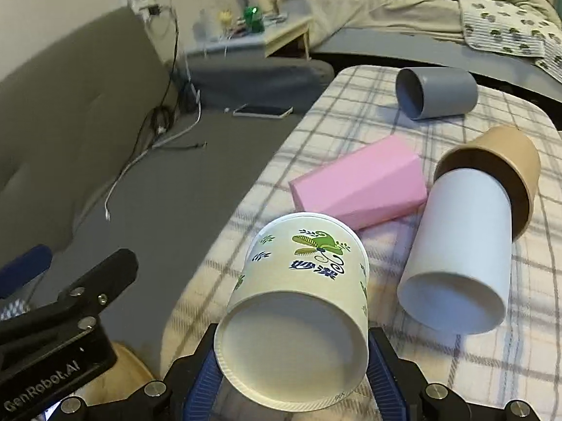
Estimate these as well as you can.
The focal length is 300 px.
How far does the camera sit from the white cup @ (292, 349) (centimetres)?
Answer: Roughly 9.6 centimetres
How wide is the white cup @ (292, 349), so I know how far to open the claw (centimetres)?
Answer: Roughly 4.6 centimetres
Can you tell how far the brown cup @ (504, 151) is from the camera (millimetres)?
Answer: Roughly 170 millimetres
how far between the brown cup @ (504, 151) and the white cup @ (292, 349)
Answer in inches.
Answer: Roughly 7.8 inches
